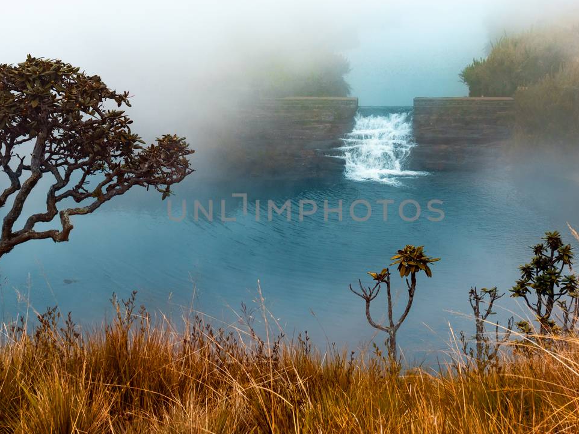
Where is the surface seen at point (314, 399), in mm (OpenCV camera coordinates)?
(138, 981, 2902)

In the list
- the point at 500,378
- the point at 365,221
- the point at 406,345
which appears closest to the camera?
the point at 500,378

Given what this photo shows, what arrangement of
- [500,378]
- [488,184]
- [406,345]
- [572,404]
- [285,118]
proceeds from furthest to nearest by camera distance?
[285,118] > [488,184] > [406,345] > [500,378] > [572,404]

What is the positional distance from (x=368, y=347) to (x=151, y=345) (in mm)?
1362

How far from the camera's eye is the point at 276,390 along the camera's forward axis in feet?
9.58

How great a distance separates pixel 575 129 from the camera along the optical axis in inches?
878

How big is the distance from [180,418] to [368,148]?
25.4 m

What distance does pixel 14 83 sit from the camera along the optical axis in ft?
20.0

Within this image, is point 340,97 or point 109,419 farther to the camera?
point 340,97

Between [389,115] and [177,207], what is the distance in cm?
1209

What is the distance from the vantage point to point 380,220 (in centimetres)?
2042

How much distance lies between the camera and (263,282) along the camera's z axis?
1622 cm

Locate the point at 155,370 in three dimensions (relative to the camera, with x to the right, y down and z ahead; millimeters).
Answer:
(-793, 910, 3221)

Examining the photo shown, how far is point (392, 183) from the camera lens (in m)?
24.5

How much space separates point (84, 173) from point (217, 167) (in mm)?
22005

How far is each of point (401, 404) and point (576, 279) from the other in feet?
19.5

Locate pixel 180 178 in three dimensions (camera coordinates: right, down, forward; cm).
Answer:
(-139, -50, 690)

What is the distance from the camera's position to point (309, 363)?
3247 millimetres

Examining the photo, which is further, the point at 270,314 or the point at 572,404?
the point at 270,314

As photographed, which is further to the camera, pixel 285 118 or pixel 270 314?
pixel 285 118

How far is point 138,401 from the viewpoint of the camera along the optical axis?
10.3ft

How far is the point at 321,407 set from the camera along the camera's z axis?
2.65 metres

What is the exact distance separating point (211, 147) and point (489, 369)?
88.0 ft
